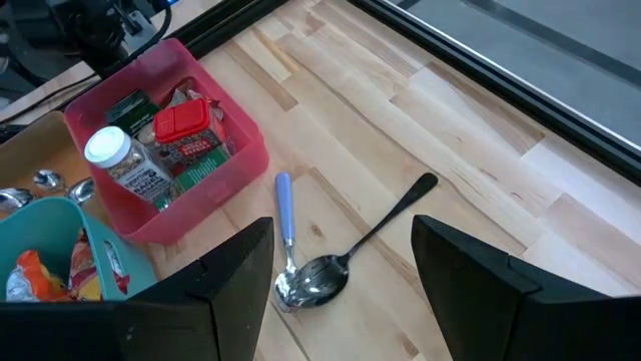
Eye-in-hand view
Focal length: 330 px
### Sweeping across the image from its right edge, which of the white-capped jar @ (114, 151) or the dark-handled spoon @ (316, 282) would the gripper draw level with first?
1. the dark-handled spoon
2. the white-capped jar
1

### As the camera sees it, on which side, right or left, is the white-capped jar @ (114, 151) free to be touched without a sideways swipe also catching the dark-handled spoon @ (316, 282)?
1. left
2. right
1

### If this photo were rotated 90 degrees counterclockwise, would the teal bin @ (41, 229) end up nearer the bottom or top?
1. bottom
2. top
1

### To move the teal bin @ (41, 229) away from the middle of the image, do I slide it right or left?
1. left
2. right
1

